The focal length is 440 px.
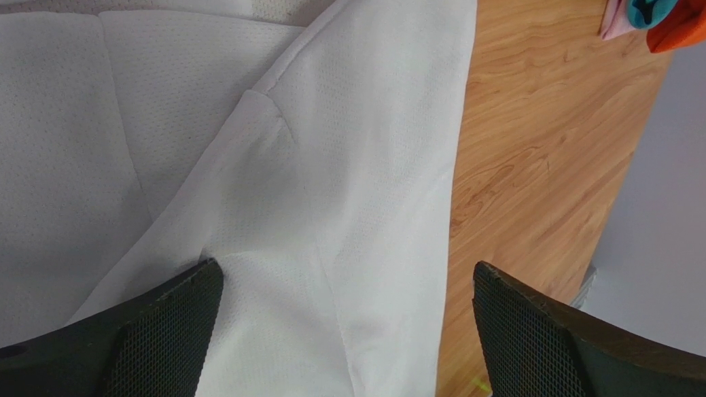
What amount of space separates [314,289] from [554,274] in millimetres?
454

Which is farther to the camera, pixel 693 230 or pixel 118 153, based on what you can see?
pixel 693 230

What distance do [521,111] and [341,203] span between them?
0.16 meters

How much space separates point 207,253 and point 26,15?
0.08 metres

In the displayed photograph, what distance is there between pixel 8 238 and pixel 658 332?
893mm

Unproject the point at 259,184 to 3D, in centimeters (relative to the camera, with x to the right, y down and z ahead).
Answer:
(-3.0, -0.4, 14.3)

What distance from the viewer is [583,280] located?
0.73 metres

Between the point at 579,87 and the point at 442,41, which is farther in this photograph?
the point at 579,87

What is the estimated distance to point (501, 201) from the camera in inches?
12.48

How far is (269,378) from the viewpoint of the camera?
0.600ft

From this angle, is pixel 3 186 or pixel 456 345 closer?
pixel 3 186

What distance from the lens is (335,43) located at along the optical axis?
0.474 ft

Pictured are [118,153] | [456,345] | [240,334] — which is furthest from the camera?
[456,345]

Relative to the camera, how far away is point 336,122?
158 millimetres

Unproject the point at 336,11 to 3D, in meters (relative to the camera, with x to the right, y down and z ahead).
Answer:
(-0.005, -0.059, 0.141)

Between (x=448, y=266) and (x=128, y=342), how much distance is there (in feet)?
0.79

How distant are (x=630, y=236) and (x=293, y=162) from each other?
70.0 cm

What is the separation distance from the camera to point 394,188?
0.20 m

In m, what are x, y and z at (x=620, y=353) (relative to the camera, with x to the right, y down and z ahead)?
(0.043, 0.025, 0.071)

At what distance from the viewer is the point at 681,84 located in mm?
538

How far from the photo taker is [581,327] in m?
0.09

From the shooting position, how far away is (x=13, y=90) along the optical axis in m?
0.09

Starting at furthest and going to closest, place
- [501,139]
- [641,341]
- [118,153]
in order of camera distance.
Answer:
1. [501,139]
2. [118,153]
3. [641,341]
